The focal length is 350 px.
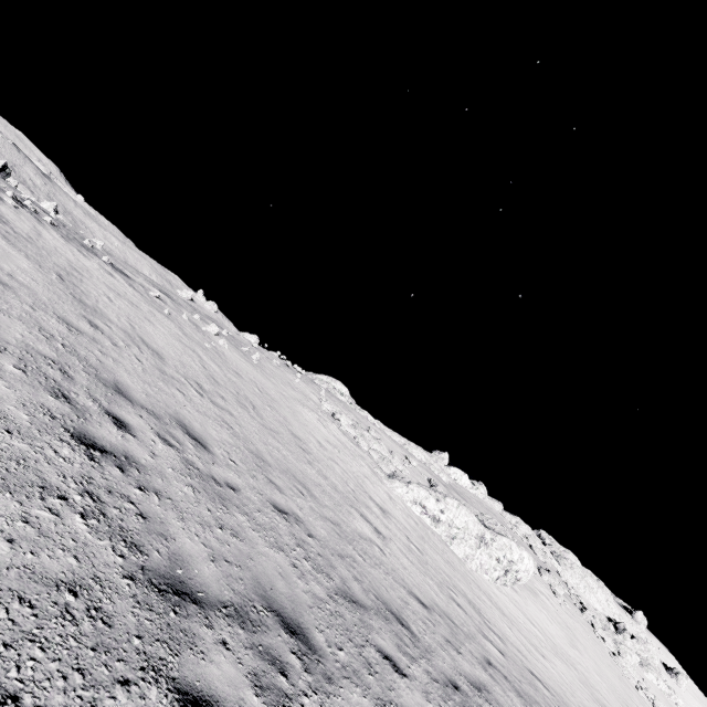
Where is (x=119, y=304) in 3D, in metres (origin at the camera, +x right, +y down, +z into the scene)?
(-7.54, -1.59, 11.41)

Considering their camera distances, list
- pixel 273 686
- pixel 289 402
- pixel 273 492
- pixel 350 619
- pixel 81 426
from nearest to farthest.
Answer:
pixel 273 686, pixel 81 426, pixel 350 619, pixel 273 492, pixel 289 402

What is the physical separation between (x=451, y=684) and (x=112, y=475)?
24.1 ft

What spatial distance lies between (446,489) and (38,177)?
3410 inches

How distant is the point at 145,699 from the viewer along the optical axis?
2.50 meters

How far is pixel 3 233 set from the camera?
8.97 m

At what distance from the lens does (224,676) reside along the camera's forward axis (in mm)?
3176

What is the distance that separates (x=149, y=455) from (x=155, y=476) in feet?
1.65

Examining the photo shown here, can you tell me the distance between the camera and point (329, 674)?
432 cm

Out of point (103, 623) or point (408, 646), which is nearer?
point (103, 623)

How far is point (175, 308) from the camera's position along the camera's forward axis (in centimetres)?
1788

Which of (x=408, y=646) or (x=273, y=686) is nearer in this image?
(x=273, y=686)

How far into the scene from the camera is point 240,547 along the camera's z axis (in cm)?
518

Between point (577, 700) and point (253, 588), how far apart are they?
748 inches

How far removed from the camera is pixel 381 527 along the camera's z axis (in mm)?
13039

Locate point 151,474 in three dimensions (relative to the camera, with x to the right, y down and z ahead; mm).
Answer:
(-2860, 1716, 5016)

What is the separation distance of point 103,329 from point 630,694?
134 ft

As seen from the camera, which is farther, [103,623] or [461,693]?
[461,693]

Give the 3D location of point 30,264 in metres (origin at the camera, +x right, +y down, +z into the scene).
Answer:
(-7.80, -2.15, 8.53)

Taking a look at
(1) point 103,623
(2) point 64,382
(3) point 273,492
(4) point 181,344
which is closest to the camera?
(1) point 103,623

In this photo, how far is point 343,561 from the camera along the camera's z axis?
7812 millimetres

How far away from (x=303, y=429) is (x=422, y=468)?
59.6 ft

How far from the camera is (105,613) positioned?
2.82m
